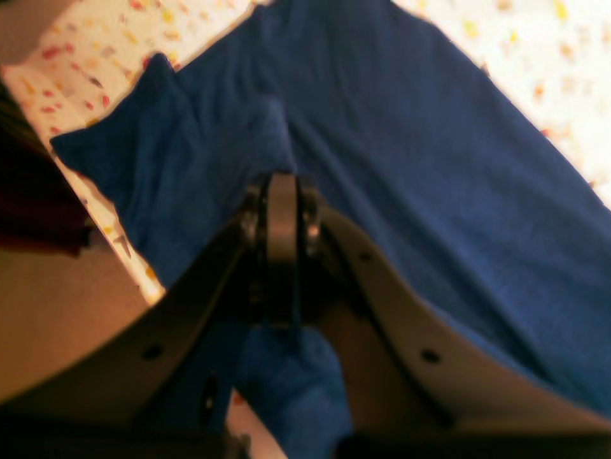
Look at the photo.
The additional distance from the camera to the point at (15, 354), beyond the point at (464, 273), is 84 centimeters.
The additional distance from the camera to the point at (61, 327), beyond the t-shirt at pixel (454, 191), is 81 centimeters.
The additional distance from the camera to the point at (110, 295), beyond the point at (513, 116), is 80 centimeters.
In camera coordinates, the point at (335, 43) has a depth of 28 centimeters.
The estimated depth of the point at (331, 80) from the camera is 28 centimeters.
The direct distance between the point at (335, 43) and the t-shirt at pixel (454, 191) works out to 15 centimeters.
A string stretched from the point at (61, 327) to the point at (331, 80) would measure 121 centimeters.
